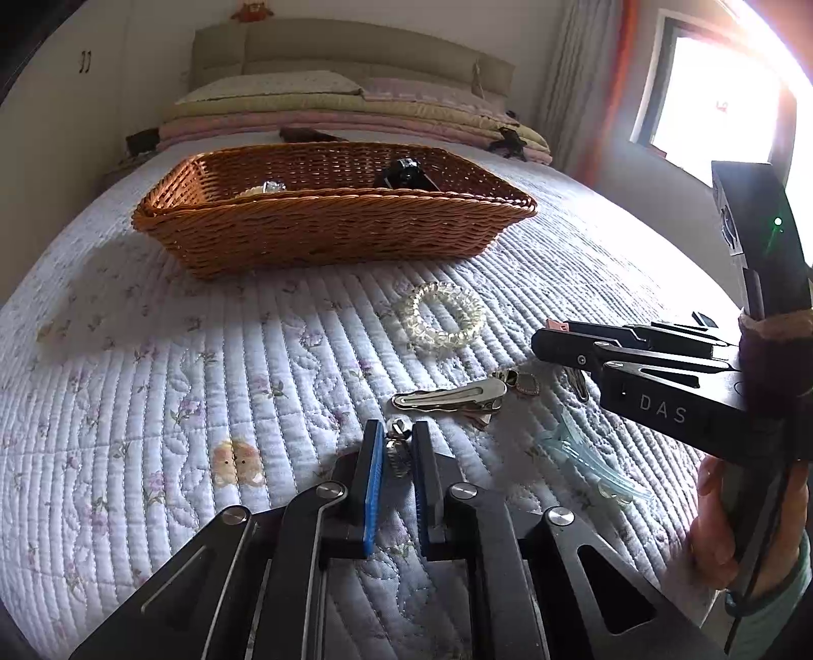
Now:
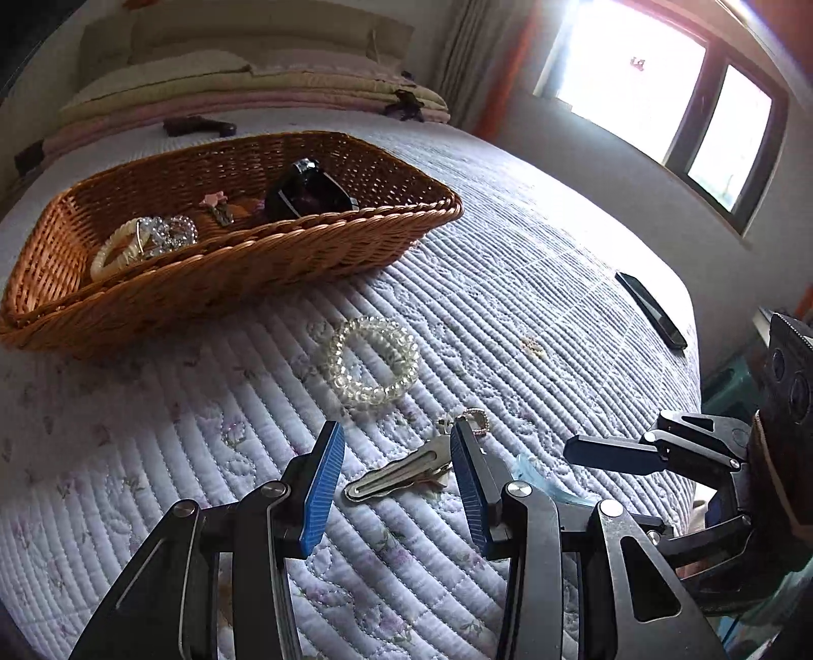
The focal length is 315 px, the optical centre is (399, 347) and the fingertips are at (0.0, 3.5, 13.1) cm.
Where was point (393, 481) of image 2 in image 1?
[438, 401]
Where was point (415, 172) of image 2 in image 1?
[500, 182]
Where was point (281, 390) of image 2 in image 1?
[360, 320]
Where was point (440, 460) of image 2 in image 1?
[485, 395]
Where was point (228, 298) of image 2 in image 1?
[331, 248]
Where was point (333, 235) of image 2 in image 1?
[421, 204]
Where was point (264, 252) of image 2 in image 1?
[367, 207]
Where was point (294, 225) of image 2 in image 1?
[392, 193]
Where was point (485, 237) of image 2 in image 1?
[566, 255]
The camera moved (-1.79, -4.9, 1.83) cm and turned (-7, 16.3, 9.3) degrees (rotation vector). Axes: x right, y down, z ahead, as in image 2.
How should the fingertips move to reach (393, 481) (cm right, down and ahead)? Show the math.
Match in image 1: (438, 401)
Lens distortion: small
With the camera's turn undone = (438, 401) rotated by (7, -16.3, -9.3) degrees = (353, 362)
Parallax in y = 362 - 481 = -119 px
Pixels from centre = 362 - 347 = 15 px
Depth = (focal length * move down - pixels from centre * move ahead) / parallax = (315 * (-4.9) - 15 * 1.83) / (-119) = (-1543.5 - 27.45) / (-119) = -1570.95 / (-119) = 13.2 cm
Right of the camera: about -0.3 cm
Down from the camera: about 6.0 cm
From the fingertips = (right, down, depth) - fingertips = (-0.3, 6.0, 13.2) - (0.0, 3.5, 13.1) = (-0.3, 2.5, 0.1) cm
Between the fingers? no
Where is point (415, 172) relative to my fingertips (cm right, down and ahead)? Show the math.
Match in image 1: (500, 182)
Lens distortion: too large to triangulate
Depth: about 21.3 cm
Right of the camera: about 1.2 cm
Down from the camera: about -13.3 cm
From the fingertips = (right, down, depth) - fingertips = (1.2, -13.3, 21.3) - (0.0, 3.5, 13.1) = (1.2, -16.8, 8.2) cm
Between the fingers? no
